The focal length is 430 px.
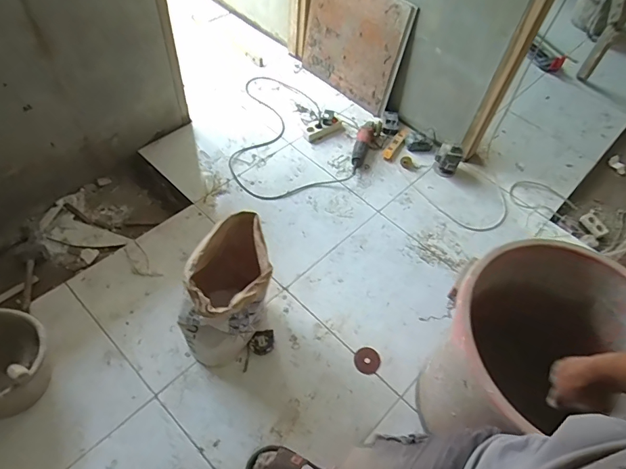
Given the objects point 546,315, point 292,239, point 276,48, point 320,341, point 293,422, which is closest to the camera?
point 546,315

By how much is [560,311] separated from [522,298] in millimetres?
87

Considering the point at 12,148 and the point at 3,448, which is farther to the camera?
the point at 12,148

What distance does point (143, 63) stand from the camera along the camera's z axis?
1629mm

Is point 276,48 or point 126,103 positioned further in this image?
point 276,48

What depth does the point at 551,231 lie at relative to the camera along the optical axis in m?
1.701

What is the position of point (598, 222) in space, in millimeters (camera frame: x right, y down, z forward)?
(1194, -49, 1756)

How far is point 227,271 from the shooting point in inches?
49.67

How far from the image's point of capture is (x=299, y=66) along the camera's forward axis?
7.526ft

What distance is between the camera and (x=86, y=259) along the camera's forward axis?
1.531 m

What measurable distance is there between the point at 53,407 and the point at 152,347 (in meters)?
0.301

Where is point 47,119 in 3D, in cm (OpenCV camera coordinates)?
(-89.7, -38.7, 147.0)

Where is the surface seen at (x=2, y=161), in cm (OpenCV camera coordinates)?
(-103.9, -24.5, 145.7)

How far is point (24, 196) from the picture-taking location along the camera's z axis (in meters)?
1.561

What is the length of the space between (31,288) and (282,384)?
35.48 inches

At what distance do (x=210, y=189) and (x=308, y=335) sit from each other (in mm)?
745

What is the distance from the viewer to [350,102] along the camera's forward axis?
2168mm

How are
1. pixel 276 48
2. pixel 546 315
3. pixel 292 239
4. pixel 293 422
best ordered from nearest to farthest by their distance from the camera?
1. pixel 546 315
2. pixel 293 422
3. pixel 292 239
4. pixel 276 48

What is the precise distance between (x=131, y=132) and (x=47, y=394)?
3.345 ft

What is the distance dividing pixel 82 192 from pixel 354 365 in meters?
1.258

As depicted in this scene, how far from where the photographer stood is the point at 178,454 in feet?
3.727

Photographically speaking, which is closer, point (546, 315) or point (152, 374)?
point (546, 315)

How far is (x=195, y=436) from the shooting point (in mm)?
1164
